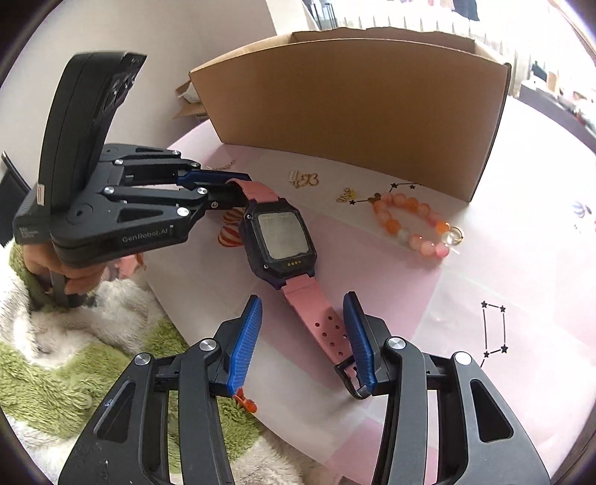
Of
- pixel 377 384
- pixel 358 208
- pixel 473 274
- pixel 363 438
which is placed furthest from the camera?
pixel 358 208

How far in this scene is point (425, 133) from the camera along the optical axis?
13.5 cm

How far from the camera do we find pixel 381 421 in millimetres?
98

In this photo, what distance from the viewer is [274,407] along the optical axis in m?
0.12

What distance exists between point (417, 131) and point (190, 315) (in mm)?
223

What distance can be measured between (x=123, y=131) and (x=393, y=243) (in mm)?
1561

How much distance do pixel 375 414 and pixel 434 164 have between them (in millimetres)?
180

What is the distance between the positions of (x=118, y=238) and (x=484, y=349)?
8.28 inches

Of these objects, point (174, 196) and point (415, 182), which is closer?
point (174, 196)

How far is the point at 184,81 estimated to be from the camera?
1.05m

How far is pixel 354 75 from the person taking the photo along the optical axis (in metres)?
0.12

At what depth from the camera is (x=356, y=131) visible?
17.2 centimetres

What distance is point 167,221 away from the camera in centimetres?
9.8

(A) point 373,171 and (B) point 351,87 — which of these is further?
(A) point 373,171

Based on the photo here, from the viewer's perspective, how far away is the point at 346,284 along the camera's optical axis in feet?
0.48

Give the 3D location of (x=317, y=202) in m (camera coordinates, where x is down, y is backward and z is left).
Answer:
(-0.038, -0.193, -0.014)

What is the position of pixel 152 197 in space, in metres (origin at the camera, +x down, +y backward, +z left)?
(-0.026, -0.103, 0.080)

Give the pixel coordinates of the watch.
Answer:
(279, 239)
